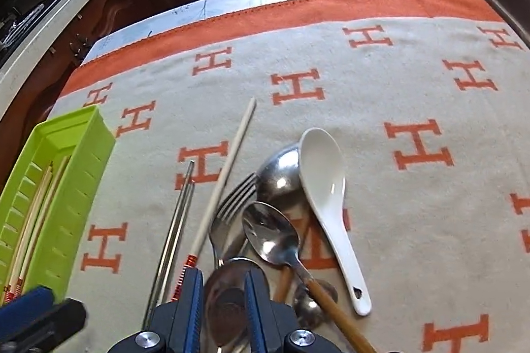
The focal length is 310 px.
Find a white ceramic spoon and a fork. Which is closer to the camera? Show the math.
White ceramic spoon: at (330, 196), depth ≈ 19.7 cm
Fork: at (233, 200), depth ≈ 21.9 cm
Compare the depths: 19.7 < 21.9
Closer to the camera: white ceramic spoon
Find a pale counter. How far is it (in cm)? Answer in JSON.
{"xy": [14, 68], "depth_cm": 38.8}
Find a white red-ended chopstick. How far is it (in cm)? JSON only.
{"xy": [226, 169], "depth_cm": 24.1}
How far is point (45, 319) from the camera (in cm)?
12.8
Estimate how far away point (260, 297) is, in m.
0.101
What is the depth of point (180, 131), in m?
0.288
